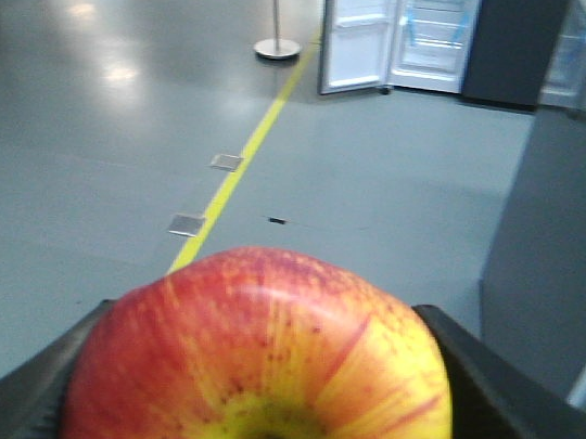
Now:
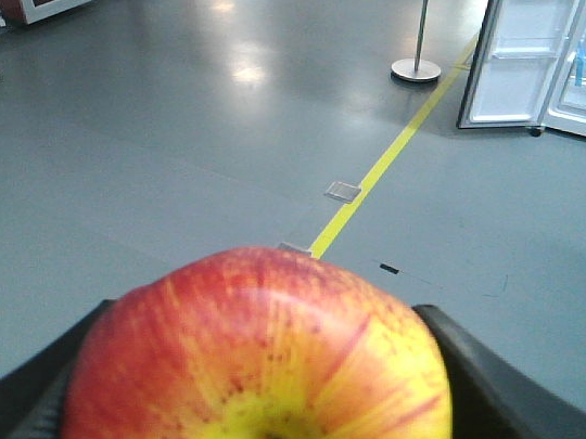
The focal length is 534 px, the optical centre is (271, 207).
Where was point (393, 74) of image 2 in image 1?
[257, 54]
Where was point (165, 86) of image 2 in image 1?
[33, 86]
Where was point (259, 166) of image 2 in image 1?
[144, 150]
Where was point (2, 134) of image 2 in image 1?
out of view
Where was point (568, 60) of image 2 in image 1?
[400, 23]
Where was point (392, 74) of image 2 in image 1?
[256, 54]
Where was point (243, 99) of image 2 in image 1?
[117, 90]
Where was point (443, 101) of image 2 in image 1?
[305, 73]
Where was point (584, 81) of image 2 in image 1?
[417, 41]
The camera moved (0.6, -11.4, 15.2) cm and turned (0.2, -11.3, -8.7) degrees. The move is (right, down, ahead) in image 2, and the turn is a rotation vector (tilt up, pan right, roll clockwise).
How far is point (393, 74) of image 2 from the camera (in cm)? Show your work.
Same point in image 1: (257, 54)
Lens distortion: small
Corrected for the turn = (257, 54) rotated by (-0.2, 11.3, 8.7) degrees = (387, 61)
Shift in y = 61 - 74 = -13 px
Pixels from centre = 61 - 207 = -146 px
Depth = (focal length × move down - pixels from centre × move ahead) / shift = (534 × (-11.4) - (-146) × 15.2) / (-13) = (-6087.6 - (-2219.2)) / (-13) = -3868.4 / (-13) = 297.6 cm
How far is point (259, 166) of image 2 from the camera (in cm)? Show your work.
Same point in image 1: (144, 150)
Lens distortion: small
Corrected for the turn = (144, 150) rotated by (-0.2, 11.3, 8.7) degrees = (261, 143)
Shift in y = 143 - 166 = -23 px
Pixels from centre = 143 - 207 = -64 px
Depth = (focal length × move down - pixels from centre × move ahead) / shift = (534 × (-11.4) - (-64) × 15.2) / (-23) = (-6087.6 - (-972.8)) / (-23) = -5114.8 / (-23) = 222.4 cm
